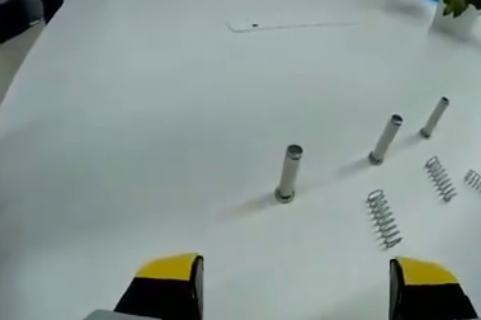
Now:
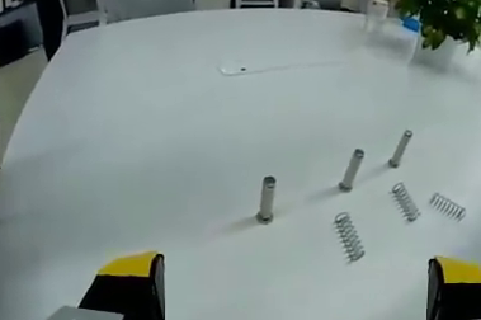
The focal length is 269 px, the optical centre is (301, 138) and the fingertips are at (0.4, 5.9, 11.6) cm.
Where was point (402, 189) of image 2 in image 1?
[437, 164]
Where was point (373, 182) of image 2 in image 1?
[405, 154]
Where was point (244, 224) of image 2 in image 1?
[262, 202]
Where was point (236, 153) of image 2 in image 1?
[250, 117]
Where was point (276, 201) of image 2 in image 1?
[299, 175]
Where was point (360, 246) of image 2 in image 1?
[396, 231]
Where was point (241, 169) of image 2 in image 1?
[256, 136]
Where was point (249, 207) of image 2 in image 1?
[267, 183]
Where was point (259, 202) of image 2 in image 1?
[279, 176]
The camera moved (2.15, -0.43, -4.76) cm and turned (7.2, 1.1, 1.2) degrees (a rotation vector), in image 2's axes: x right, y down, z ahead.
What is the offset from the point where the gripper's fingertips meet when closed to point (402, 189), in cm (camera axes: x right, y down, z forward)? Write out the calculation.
Match in image 1: (437, 164)
Lens distortion: too large to triangulate
Depth by eye ≈ 33.5 cm
Right of the camera ≈ 13.4 cm
Down from the camera ≈ 6.8 cm
From the fingertips = (right, down, depth) − fingertips = (13.4, 6.8, 33.5) − (0.4, 5.9, 11.6) = (13.0, 0.9, 21.9) cm
Would the fingertips close on that exact spot? no
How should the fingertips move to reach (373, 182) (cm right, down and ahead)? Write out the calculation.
Match in image 1: (405, 154)
Lens distortion: too large to triangulate
Depth by eye ≈ 33.9 cm
Right of the camera ≈ 9.4 cm
Down from the camera ≈ 5.7 cm
From the fingertips = (right, down, depth) − fingertips = (9.4, 5.7, 33.9) − (0.4, 5.9, 11.6) = (9.0, -0.2, 22.3) cm
Would the fingertips close on that exact spot? no
